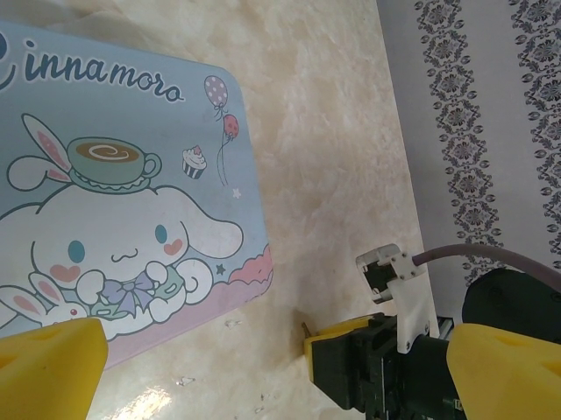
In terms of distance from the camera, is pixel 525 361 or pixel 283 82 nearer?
pixel 525 361

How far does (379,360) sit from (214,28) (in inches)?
11.52

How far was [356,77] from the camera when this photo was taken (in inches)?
18.92

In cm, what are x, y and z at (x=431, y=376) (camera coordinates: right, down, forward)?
(10.9, 11.4, 23.7)

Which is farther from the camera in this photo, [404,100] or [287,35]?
[404,100]

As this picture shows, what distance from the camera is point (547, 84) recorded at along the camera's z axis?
0.513 metres

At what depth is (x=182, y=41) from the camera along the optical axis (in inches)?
10.42

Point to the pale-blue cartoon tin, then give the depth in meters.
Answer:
(131, 175), 0.144 meters

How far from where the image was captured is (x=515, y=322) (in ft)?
0.589

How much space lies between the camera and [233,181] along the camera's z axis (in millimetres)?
186

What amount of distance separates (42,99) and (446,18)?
0.662 meters

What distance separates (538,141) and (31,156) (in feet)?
2.138

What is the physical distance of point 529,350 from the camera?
0.074m

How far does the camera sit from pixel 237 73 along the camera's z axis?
1.001ft

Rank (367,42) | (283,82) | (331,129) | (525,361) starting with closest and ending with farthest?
(525,361), (283,82), (331,129), (367,42)

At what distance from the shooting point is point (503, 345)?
0.077 metres

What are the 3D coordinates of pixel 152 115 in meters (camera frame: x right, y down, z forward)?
(-0.055, -0.043, 0.154)

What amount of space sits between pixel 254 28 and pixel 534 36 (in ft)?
1.503
